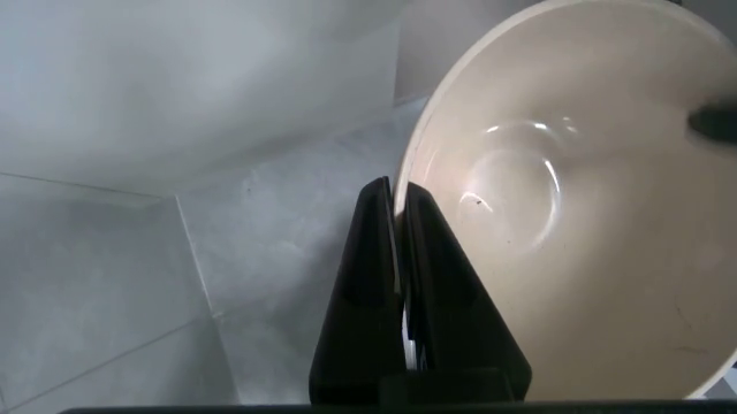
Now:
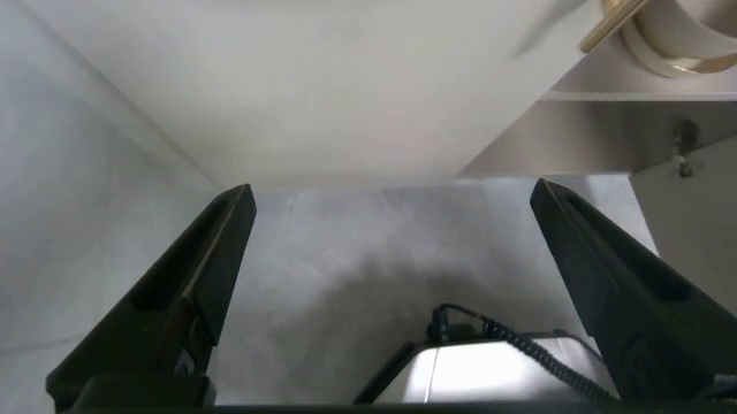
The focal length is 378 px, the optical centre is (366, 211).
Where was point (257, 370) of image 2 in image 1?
[267, 356]
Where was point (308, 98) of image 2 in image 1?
[107, 83]
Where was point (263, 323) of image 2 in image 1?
[258, 311]
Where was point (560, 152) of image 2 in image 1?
hidden
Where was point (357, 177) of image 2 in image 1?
[284, 140]
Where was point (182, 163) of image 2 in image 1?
[81, 189]
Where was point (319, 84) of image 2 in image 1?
[97, 63]
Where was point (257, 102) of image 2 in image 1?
[59, 108]
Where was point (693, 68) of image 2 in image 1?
out of view
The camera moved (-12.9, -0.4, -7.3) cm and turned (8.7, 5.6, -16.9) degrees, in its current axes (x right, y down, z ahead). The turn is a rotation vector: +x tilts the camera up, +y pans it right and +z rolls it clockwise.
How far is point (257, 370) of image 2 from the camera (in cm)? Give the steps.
Match in image 1: (267, 356)
Lens distortion: small
With the camera's turn undone = (267, 356) rotated by (-8.7, -5.6, 16.9) degrees = (167, 387)
Parallax in x = 167 − 257 = -90 px
Pixels from centre = 167 − 366 = -199 px
Depth = (focal length × move right − pixels from centre × move ahead) ÷ parallax = (378 × (-12.9) − (-199) × (-7.3)) ÷ (-90) = (-4876.2 − 1452.7) ÷ (-90) = -6328.9 ÷ (-90) = 70.3 cm
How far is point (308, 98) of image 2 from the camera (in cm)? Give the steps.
Match in image 1: (107, 83)
Lens distortion: small
With the camera's turn undone = (107, 83) rotated by (-8.7, -5.6, 16.9) degrees = (108, 62)
Parallax in x = 108 − 308 = -200 px
Pixels from centre = 108 − 366 = -258 px
Depth = (focal length × move right − pixels from centre × move ahead) ÷ parallax = (378 × (-12.9) − (-258) × (-7.3)) ÷ (-200) = (-4876.2 − 1883.4) ÷ (-200) = -6759.6 ÷ (-200) = 33.8 cm
